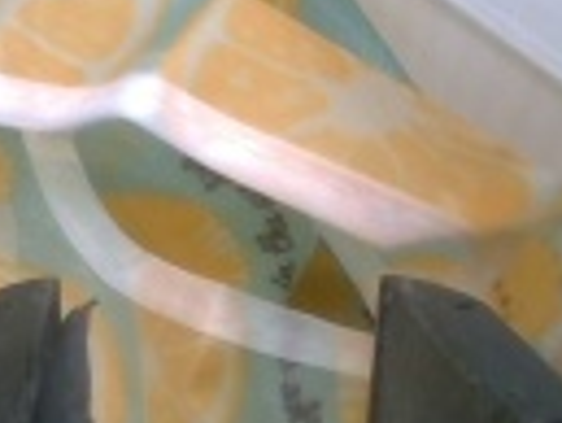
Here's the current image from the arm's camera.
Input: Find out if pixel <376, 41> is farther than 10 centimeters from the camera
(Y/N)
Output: Y
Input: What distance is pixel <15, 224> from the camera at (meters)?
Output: 0.159
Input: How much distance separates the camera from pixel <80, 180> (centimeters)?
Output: 15.8
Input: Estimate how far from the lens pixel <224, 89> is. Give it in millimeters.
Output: 140
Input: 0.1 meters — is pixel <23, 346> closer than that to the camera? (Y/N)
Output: Y
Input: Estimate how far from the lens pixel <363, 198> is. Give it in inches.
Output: 5.1
